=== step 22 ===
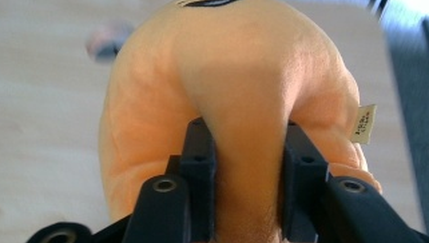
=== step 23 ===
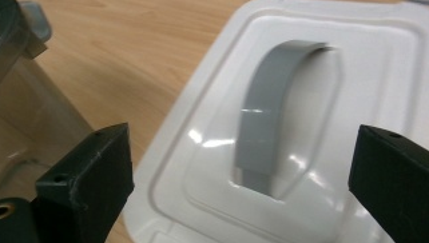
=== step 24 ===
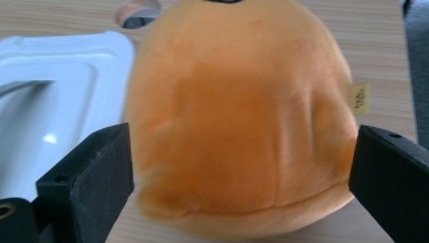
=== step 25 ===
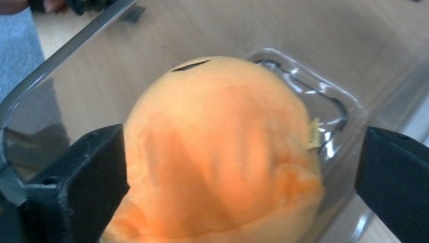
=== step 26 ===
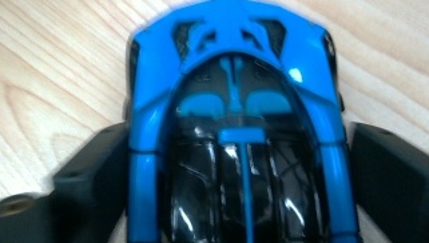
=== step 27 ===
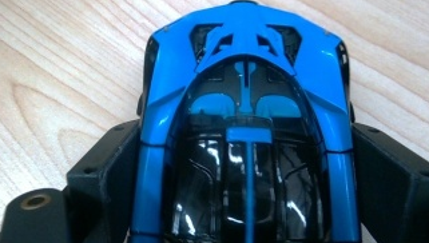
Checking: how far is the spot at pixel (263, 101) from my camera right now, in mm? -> 81
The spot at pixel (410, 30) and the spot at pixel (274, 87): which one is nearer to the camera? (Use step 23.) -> spot at pixel (274, 87)
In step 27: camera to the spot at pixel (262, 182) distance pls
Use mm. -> 72
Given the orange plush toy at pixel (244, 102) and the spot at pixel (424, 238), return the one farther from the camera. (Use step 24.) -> orange plush toy at pixel (244, 102)
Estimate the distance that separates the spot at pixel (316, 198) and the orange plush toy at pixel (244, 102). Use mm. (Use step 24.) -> 51
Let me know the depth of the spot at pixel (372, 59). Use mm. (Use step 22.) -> 252
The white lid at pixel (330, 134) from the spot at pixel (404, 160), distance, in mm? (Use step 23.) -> 114
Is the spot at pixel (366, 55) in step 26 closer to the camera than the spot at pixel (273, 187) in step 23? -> yes
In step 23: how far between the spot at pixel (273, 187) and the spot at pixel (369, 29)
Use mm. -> 147
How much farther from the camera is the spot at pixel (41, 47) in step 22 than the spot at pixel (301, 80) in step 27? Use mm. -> 194
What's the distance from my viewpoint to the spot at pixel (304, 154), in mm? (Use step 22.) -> 77
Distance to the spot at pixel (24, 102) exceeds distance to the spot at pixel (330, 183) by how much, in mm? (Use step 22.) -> 170
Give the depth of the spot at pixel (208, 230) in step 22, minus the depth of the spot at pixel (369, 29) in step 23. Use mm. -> -148
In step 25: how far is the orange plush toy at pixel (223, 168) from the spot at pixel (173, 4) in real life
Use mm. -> 268
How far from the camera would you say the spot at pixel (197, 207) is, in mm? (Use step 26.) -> 72
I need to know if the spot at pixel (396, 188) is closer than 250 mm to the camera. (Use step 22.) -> yes
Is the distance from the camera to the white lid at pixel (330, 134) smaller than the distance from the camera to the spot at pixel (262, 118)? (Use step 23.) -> no
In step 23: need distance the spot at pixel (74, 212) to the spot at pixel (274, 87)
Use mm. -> 126
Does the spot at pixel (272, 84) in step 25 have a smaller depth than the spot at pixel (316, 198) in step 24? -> no
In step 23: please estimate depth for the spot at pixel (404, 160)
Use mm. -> 77
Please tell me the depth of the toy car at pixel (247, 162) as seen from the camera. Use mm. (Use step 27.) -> 73
